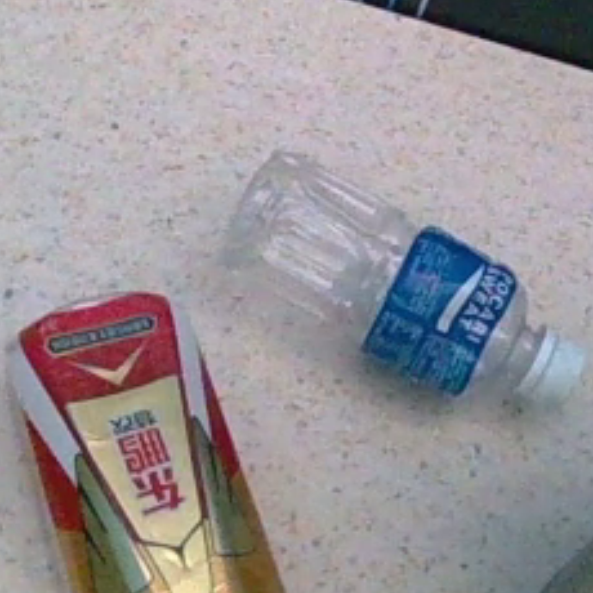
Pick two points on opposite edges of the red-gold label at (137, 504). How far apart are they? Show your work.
Real size ≈ 6.1 cm
Endpoints: (59, 528), (242, 474)
Size in pixels = √((242 - 59)² + (528 - 474)²) = 191 px
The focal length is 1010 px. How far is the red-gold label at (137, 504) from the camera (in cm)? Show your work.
Distance = focal length × real size / size in pixels = 1010 × 6.1 / 191 = 32.3 cm
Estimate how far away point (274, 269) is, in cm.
41.5
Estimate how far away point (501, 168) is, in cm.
54.8
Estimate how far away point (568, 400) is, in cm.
47.0
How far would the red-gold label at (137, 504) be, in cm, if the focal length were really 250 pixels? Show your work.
Distance = focal length × real size / size in pixels = 250 × 6.1 / 191 = 8.0 cm
